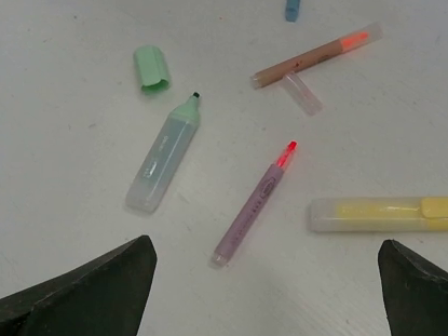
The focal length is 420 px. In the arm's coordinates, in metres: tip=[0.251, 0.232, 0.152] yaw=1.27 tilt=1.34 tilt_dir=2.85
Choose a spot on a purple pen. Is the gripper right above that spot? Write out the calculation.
Purple pen: at (272, 177)
Where the gripper would land: (283, 321)
Offset right in the image ≈ -0.008 m
Offset up in the image ≈ 0.098 m
Image right, in the arm's axes = (cos(yaw), sin(yaw)) = (cos(1.27), sin(1.27)) = (0.296, 0.955)
Image up, in the arm's axes = (-sin(yaw), cos(yaw)) = (-0.955, 0.296)
Move = offset right × image right + offset up × image up = -0.008 × (0.296, 0.955) + 0.098 × (-0.955, 0.296) = (-0.096, 0.021) m
Goal = tip + move = (0.251, 0.232) + (-0.096, 0.021) = (0.155, 0.253) m
Distance to move = √((-0.096)² + 0.021²) = 0.098 m
Lined up (within 0.02 m)? 0.098 ≥ 0.02, so no
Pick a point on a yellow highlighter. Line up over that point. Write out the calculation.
Yellow highlighter: at (394, 213)
Where the gripper would land: (283, 321)
Offset right in the image ≈ 0.074 m
Offset up in the image ≈ 0.068 m
Image right, in the arm's axes = (cos(yaw), sin(yaw)) = (cos(1.27), sin(1.27)) = (0.296, 0.955)
Image up, in the arm's axes = (-sin(yaw), cos(yaw)) = (-0.955, 0.296)
Move = offset right × image right + offset up × image up = 0.074 × (0.296, 0.955) + 0.068 × (-0.955, 0.296) = (-0.043, 0.091) m
Goal = tip + move = (0.251, 0.232) + (-0.043, 0.091) = (0.208, 0.323) m
Distance to move = √((-0.043)² + 0.091²) = 0.101 m
Lined up already (within 0.02 m)? 0.101 ≥ 0.02, so no
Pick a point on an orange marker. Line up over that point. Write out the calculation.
Orange marker: at (367, 35)
Where the gripper would land: (283, 321)
Offset right in the image ≈ 0.069 m
Offset up in the image ≈ 0.232 m
Image right, in the arm's axes = (cos(yaw), sin(yaw)) = (cos(1.27), sin(1.27)) = (0.296, 0.955)
Image up, in the arm's axes = (-sin(yaw), cos(yaw)) = (-0.955, 0.296)
Move = offset right × image right + offset up × image up = 0.069 × (0.296, 0.955) + 0.232 × (-0.955, 0.296) = (-0.201, 0.135) m
Goal = tip + move = (0.251, 0.232) + (-0.201, 0.135) = (0.050, 0.367) m
Distance to move = √((-0.201)² + 0.135²) = 0.242 m
Lined up already (within 0.02 m)? 0.242 ≥ 0.02, so no
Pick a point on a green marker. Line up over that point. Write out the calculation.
Green marker: at (168, 148)
Where the gripper would land: (283, 321)
Offset right in the image ≈ -0.085 m
Offset up in the image ≈ 0.122 m
Image right, in the arm's axes = (cos(yaw), sin(yaw)) = (cos(1.27), sin(1.27)) = (0.296, 0.955)
Image up, in the arm's axes = (-sin(yaw), cos(yaw)) = (-0.955, 0.296)
Move = offset right × image right + offset up × image up = -0.085 × (0.296, 0.955) + 0.122 × (-0.955, 0.296) = (-0.142, -0.045) m
Goal = tip + move = (0.251, 0.232) + (-0.142, -0.045) = (0.109, 0.187) m
Distance to move = √((-0.142)² + (-0.045)²) = 0.149 m
Lined up already (within 0.02 m)? 0.149 ≥ 0.02, so no
